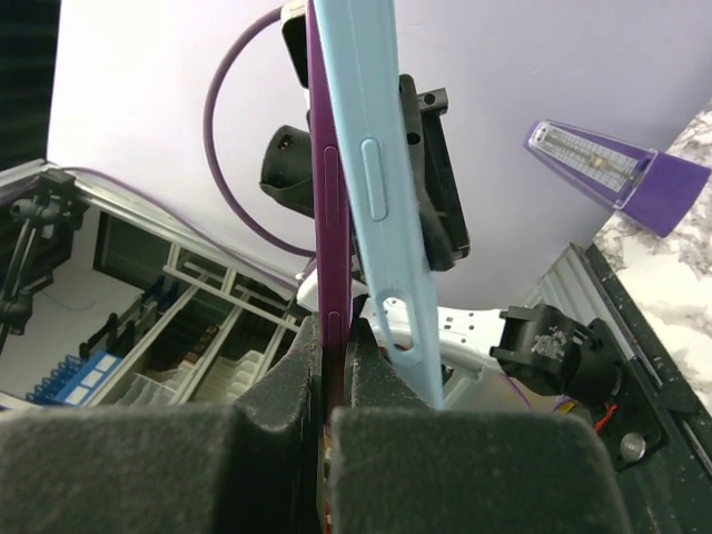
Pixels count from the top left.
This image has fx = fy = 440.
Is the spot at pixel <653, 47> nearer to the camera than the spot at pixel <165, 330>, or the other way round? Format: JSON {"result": "spot at pixel <653, 47>"}
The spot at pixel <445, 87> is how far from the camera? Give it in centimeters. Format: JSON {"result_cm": 63.9}
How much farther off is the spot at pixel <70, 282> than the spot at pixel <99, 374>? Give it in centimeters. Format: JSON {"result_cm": 64.0}
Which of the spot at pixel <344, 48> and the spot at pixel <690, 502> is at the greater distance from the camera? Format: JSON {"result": "spot at pixel <690, 502>"}
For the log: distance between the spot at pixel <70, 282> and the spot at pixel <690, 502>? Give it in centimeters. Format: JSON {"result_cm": 315.8}
